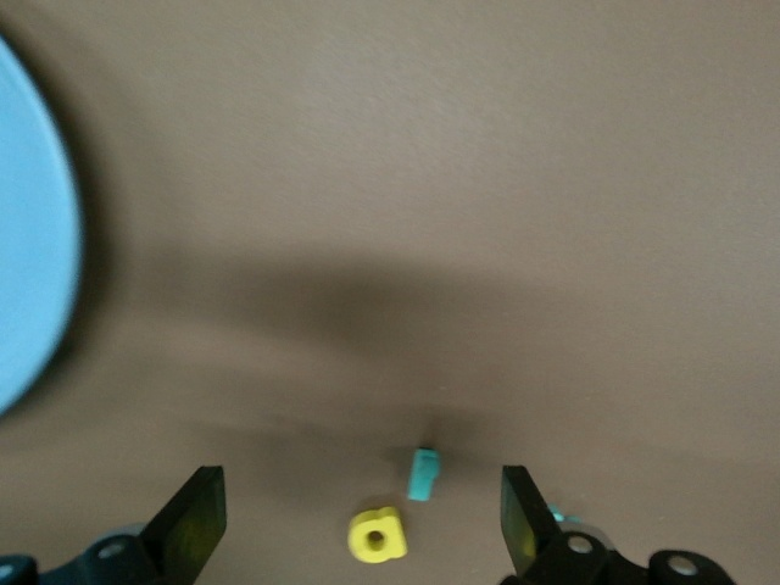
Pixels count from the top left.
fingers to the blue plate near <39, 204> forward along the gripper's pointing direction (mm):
28
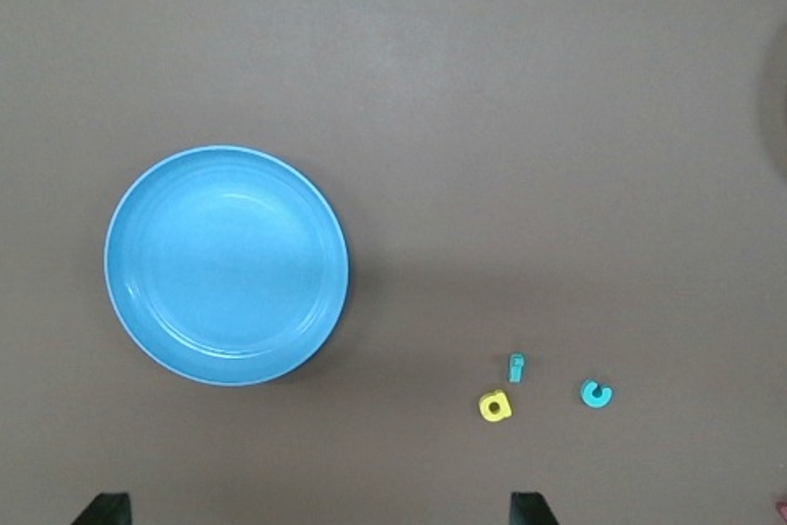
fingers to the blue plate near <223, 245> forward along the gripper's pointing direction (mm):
377
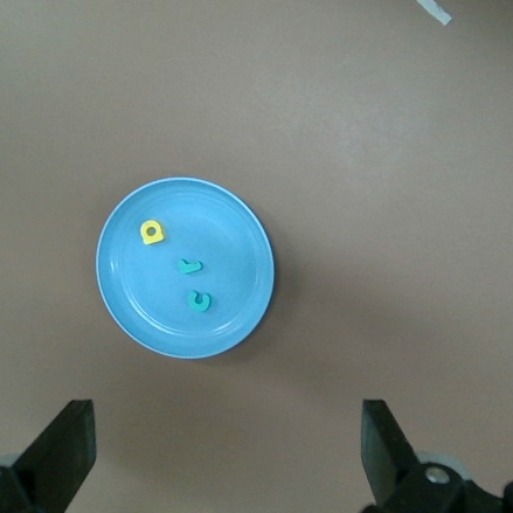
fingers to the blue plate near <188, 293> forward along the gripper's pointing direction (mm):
347
